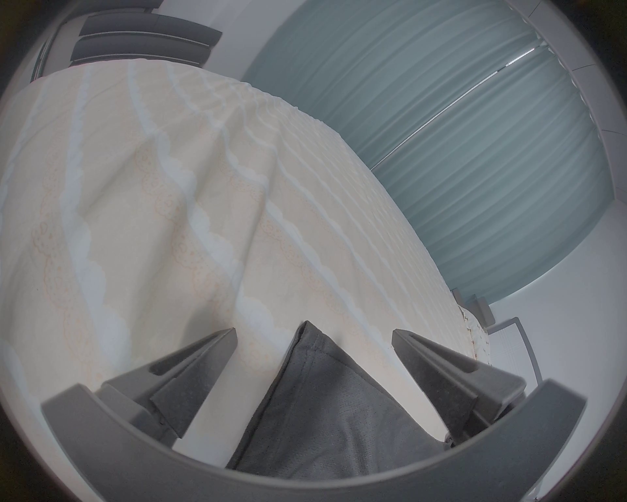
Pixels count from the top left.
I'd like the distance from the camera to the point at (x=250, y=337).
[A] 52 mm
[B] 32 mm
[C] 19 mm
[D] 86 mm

D

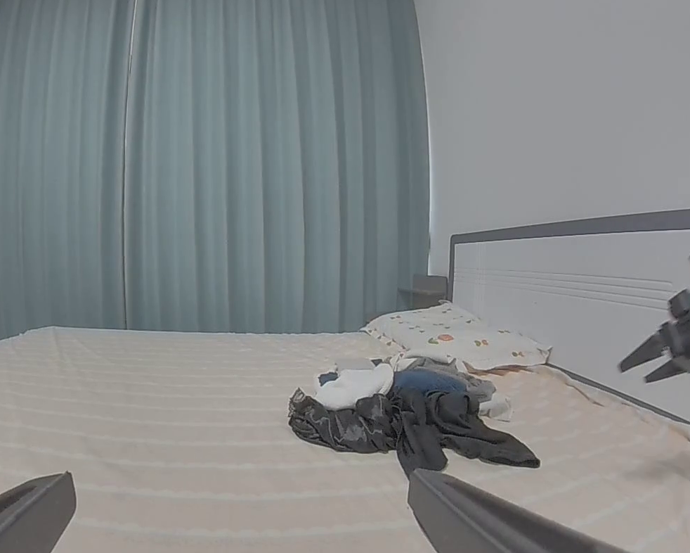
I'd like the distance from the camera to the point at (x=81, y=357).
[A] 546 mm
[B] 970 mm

B

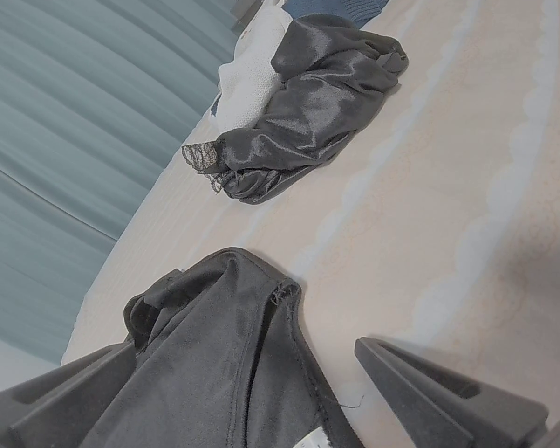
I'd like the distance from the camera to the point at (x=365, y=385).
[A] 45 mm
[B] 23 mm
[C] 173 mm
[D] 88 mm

D

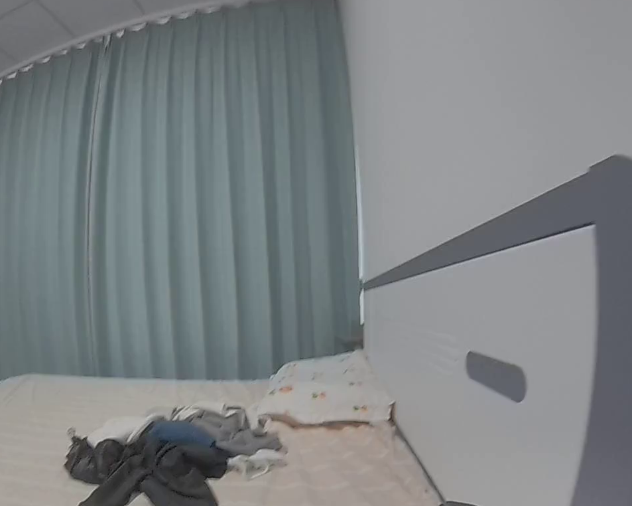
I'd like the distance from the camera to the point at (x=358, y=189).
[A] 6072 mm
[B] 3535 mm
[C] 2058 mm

C

